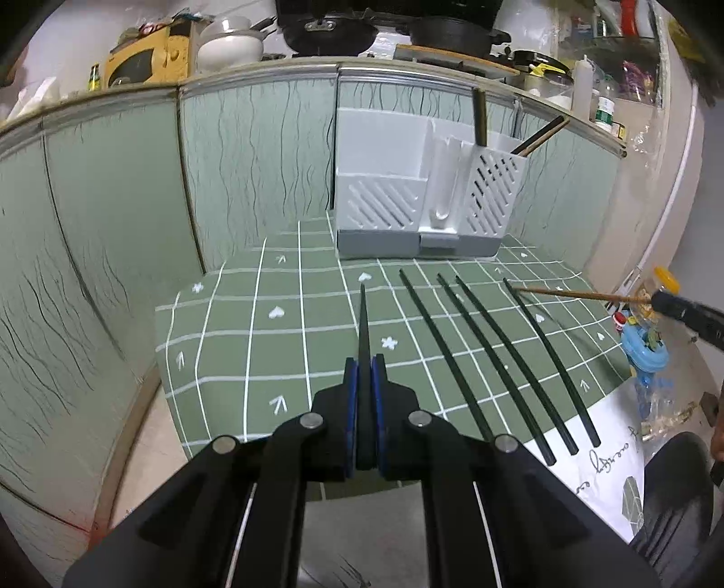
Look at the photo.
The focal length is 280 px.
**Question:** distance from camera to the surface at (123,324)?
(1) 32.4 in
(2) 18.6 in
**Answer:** (2)

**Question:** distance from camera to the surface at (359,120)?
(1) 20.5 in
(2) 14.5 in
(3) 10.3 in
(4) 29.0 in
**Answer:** (3)

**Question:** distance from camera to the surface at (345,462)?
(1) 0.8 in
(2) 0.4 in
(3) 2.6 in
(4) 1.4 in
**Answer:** (3)

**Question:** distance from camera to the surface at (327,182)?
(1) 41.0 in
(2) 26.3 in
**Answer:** (2)

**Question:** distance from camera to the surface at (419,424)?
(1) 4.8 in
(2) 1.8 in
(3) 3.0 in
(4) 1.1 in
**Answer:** (3)

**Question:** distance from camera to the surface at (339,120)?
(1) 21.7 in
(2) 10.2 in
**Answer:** (2)

